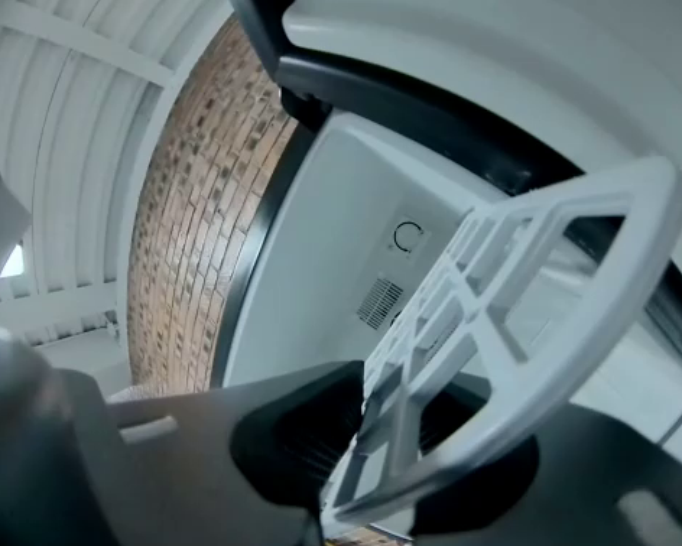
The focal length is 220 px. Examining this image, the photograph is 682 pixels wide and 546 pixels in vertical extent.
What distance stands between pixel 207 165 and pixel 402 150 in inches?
32.98

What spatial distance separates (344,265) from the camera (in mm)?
294

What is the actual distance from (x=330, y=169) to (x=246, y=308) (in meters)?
0.135

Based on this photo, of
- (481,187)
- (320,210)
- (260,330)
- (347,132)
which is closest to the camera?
(481,187)

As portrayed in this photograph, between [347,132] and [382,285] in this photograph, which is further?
[382,285]

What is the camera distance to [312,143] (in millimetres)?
139

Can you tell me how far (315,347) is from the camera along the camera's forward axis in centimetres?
40.3

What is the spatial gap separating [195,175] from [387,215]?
797 mm

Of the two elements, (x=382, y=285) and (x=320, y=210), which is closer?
(x=320, y=210)

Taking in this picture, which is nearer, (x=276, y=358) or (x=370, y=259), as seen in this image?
(x=276, y=358)

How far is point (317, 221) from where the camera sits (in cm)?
18.6

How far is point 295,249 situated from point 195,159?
2.795 feet

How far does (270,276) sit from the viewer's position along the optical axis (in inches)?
7.36

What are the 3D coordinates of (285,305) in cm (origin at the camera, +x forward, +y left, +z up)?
(23.4, 5.9, -3.4)

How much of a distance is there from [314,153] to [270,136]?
0.569m

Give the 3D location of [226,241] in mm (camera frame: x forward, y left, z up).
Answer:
(689, 373, 95)

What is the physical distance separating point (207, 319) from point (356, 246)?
75.9cm

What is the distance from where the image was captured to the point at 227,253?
69.2cm

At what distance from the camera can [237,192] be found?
0.646 metres

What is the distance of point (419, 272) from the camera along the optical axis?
32.0cm

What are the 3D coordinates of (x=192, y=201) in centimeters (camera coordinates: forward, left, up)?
(74.9, 56.2, 25.3)

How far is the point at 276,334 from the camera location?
25.5cm

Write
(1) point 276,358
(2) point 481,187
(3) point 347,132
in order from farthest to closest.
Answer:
1. (1) point 276,358
2. (3) point 347,132
3. (2) point 481,187
